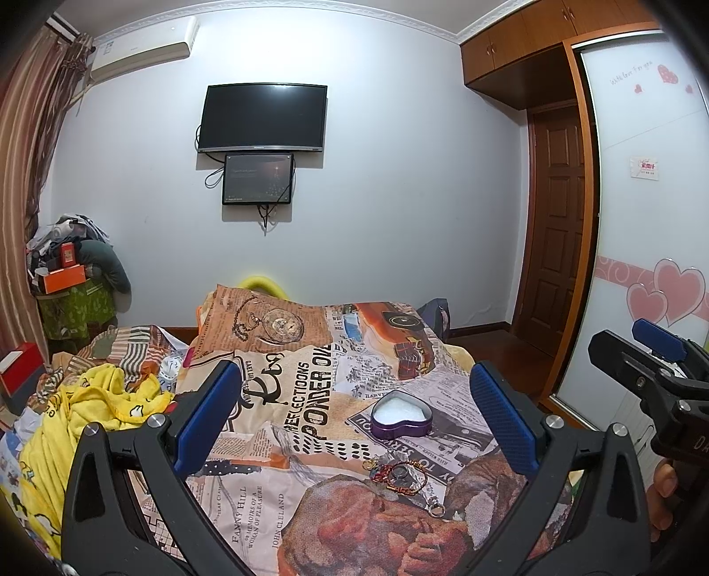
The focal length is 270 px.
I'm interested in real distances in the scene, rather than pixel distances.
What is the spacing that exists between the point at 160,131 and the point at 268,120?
0.70 metres

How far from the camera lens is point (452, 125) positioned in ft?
5.32

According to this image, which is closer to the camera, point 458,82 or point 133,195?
point 133,195

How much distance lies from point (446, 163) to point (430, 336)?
4.492 feet

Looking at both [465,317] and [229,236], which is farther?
[465,317]

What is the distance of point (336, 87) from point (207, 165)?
0.91m

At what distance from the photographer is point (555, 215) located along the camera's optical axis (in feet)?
5.29

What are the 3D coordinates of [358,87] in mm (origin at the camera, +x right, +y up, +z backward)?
(22, 1250, -1395)

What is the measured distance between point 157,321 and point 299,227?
3.664ft

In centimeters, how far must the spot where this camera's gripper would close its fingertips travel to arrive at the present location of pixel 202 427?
7.9

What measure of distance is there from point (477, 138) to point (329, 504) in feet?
7.30

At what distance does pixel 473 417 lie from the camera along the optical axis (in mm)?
412

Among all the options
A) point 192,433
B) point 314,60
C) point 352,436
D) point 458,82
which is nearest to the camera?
point 192,433

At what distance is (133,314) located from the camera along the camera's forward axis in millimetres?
1340

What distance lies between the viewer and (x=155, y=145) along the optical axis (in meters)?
1.14

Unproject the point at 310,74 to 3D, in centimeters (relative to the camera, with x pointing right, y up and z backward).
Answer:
(-27.4, 130.5, -129.4)

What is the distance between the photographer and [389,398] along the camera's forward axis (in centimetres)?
45.8

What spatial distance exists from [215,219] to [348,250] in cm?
82.3

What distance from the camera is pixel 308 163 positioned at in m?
1.46

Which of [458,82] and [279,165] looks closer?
[279,165]

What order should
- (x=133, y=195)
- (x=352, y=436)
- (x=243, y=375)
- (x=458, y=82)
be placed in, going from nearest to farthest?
(x=352, y=436), (x=243, y=375), (x=133, y=195), (x=458, y=82)

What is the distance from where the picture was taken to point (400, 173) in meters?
1.62

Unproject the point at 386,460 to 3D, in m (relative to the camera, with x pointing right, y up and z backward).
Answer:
(0.045, -0.248, -0.327)

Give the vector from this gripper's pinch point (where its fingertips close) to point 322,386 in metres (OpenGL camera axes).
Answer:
(-0.063, -0.160, -0.370)

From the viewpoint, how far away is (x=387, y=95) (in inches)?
57.25

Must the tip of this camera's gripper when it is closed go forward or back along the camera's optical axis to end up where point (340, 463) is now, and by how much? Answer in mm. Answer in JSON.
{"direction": "forward", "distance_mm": 175}

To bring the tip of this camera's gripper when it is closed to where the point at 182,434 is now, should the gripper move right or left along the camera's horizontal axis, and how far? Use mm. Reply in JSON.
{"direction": "left", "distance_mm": 51}
